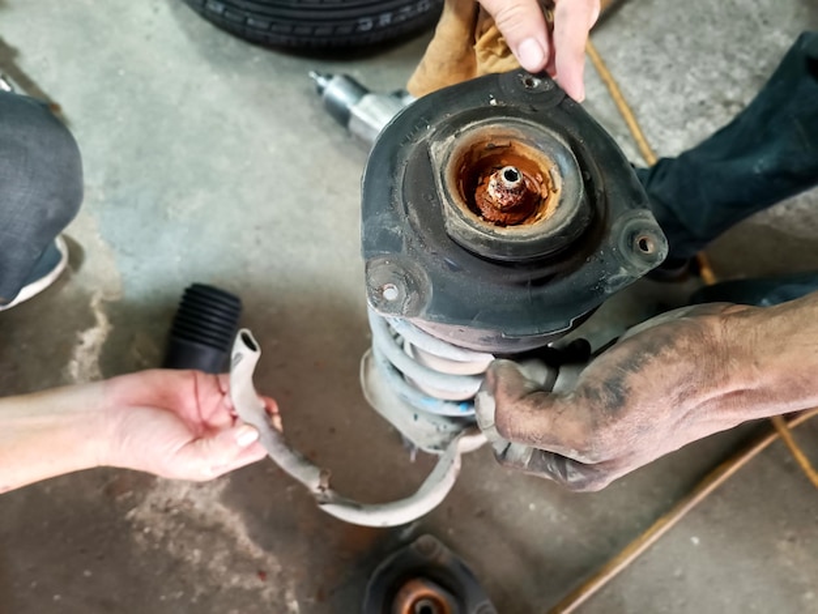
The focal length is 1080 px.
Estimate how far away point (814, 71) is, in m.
1.02
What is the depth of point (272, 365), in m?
1.21
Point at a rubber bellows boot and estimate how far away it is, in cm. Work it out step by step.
Position in the image: (203, 329)
Edge pixels: (188, 367), (218, 289)
Apparent size = √((218 − 188)² + (367 − 289)²) = 84 px
Real size ≈ 9.0 cm
Depth = focal length × real size / apparent size = 1080 × 9.0 / 84 = 115.7 cm
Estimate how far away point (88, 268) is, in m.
1.23
